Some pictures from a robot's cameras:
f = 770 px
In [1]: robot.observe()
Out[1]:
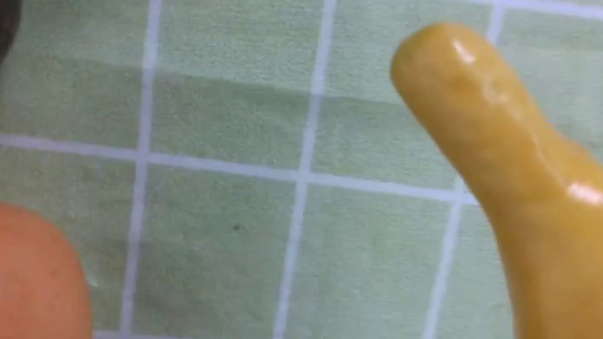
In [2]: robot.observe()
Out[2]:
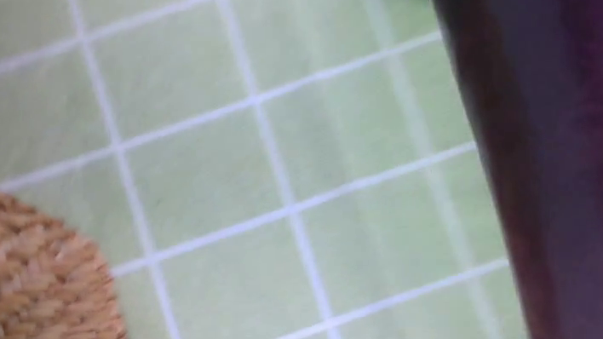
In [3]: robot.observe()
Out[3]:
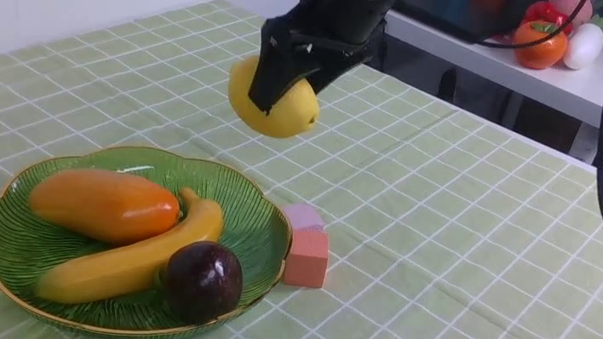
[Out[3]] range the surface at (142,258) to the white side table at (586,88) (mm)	763
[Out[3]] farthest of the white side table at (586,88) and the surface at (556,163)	white side table at (586,88)
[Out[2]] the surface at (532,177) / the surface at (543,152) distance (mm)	4
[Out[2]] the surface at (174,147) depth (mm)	272
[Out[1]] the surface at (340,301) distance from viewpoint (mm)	199
